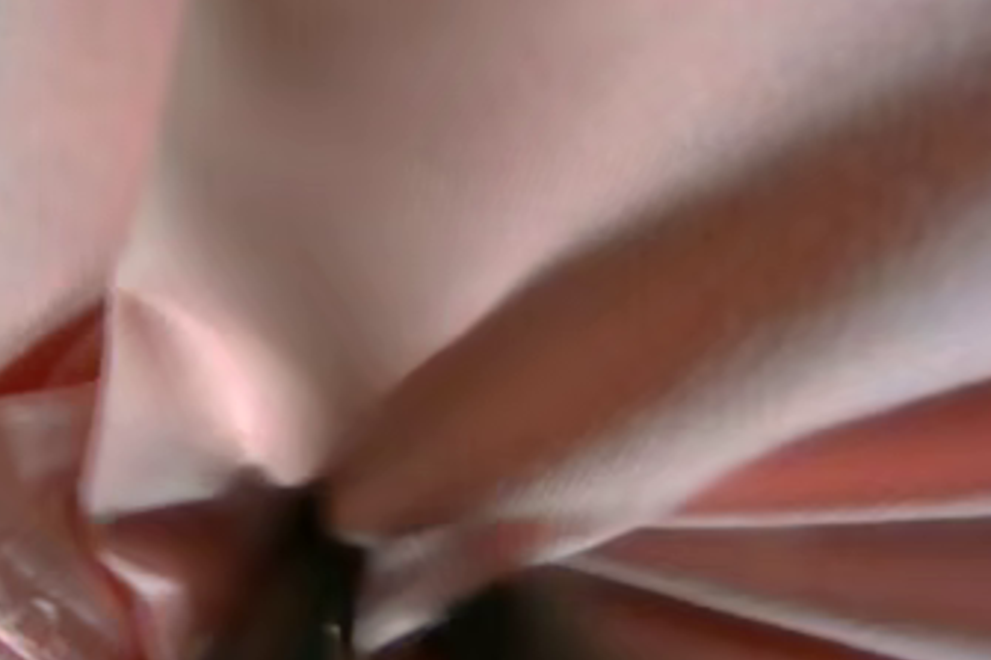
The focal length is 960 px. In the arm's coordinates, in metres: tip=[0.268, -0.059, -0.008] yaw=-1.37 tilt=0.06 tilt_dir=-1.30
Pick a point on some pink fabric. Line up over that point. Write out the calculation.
Pink fabric: at (655, 140)
Where the gripper would land: (395, 546)
Offset right in the image ≈ 0.021 m
Offset up in the image ≈ 0.043 m
Image right, in the arm's axes = (cos(yaw), sin(yaw)) = (cos(-1.37), sin(-1.37)) = (0.199, -0.980)
Image up, in the arm's axes = (-sin(yaw), cos(yaw)) = (0.980, 0.199)
Move = offset right × image right + offset up × image up = 0.021 × (0.199, -0.980) + 0.043 × (0.980, 0.199) = (0.046, -0.012) m
New position = tip + move = (0.268, -0.059) + (0.046, -0.012) = (0.314, -0.071) m
Distance to move = √(0.046² + (-0.012)²) = 0.048 m
Already lined up (within 0.02 m)? 0.048 ≥ 0.02, so no
